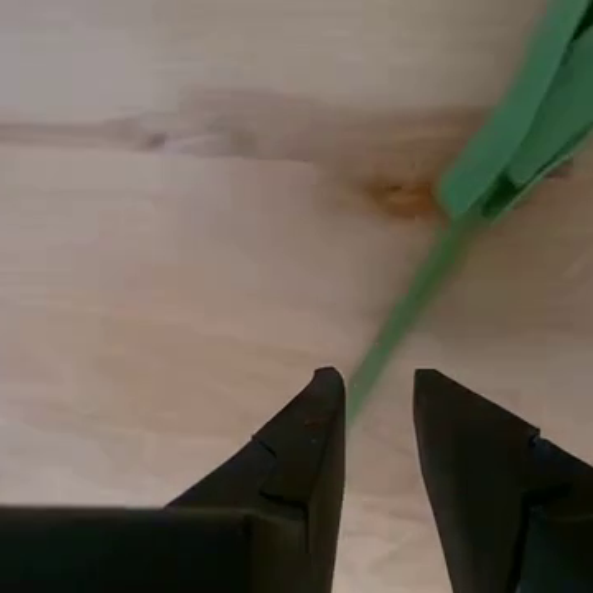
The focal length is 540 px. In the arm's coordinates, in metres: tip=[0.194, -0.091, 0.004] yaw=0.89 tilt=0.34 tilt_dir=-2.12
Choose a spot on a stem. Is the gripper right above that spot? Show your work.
Stem: at (410, 297)
Spot straight below the gripper: (411, 351)
Offset right in the picture ≈ -0.001 m
Offset up in the picture ≈ 0.014 m
Picture right, in the arm's axes = (cos(yaw), sin(yaw)) = (cos(0.89), sin(0.89)) = (0.629, 0.777)
Picture up, in the arm's axes = (-sin(yaw), cos(yaw)) = (-0.777, 0.629)
Move = offset right · picture right + offset up · picture up = -0.001 · (0.629, 0.777) + 0.014 · (-0.777, 0.629) = (-0.012, 0.008) m
Target = tip + move = (0.194, -0.091) + (-0.012, 0.008) = (0.182, -0.083) m
Distance to move = √((-0.012)² + 0.008²) = 0.014 m
Lined up (within 0.02 m)? 0.014 < 0.02, so yes
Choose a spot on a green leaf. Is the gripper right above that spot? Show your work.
Green leaf: at (583, 74)
Spot straight below the gripper: (411, 351)
Offset right in the picture ≈ 0.028 m
Offset up in the picture ≈ 0.061 m
Picture right, in the arm's axes = (cos(yaw), sin(yaw)) = (cos(0.89), sin(0.89)) = (0.629, 0.777)
Picture up, in the arm's axes = (-sin(yaw), cos(yaw)) = (-0.777, 0.629)
Move = offset right · picture right + offset up · picture up = 0.028 · (0.629, 0.777) + 0.061 · (-0.777, 0.629) = (-0.030, 0.060) m
Target = tip + move = (0.194, -0.091) + (-0.030, 0.060) = (0.164, -0.031) m
Distance to move = √((-0.030)² + 0.060²) = 0.067 m
Lined up (within 0.02 m)? 0.067 ≥ 0.02, so no
